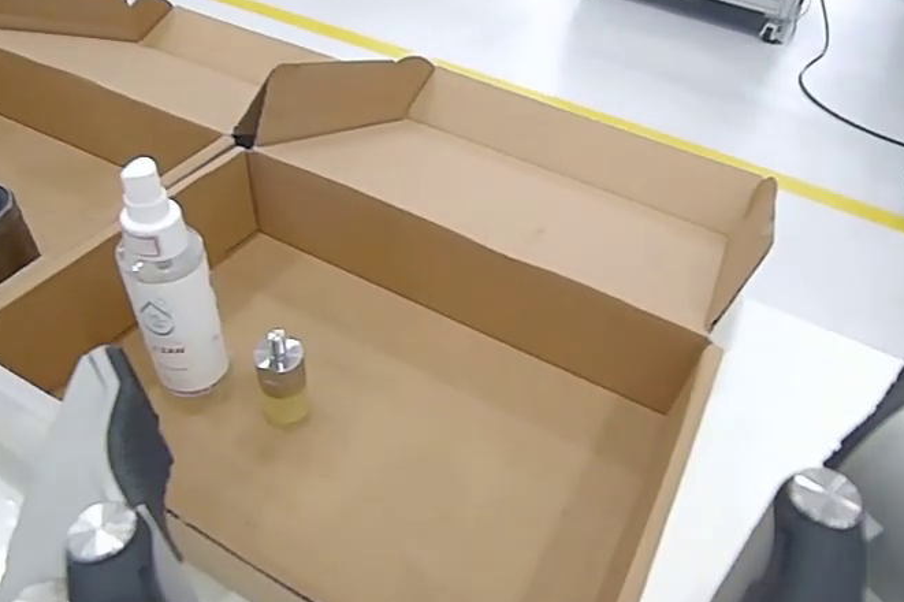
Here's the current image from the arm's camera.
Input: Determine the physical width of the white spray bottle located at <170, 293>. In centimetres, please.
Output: 3.9
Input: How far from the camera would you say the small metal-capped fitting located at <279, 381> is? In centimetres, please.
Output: 33.5
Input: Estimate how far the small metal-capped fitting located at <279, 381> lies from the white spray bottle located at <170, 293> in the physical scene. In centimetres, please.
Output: 6.7
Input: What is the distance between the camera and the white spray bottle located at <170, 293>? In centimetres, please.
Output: 31.3
